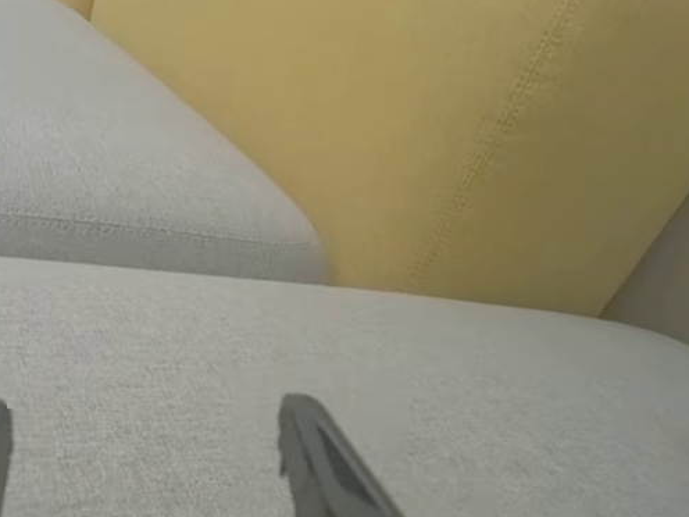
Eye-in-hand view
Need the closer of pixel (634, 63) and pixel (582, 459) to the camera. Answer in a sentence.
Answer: When pixel (634, 63) and pixel (582, 459) are compared by distance to the camera, the closer is pixel (582, 459).
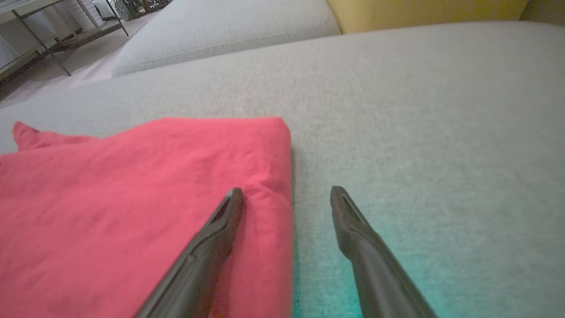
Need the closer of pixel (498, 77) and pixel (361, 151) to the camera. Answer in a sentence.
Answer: When pixel (498, 77) and pixel (361, 151) are compared by distance to the camera, the closer is pixel (361, 151).
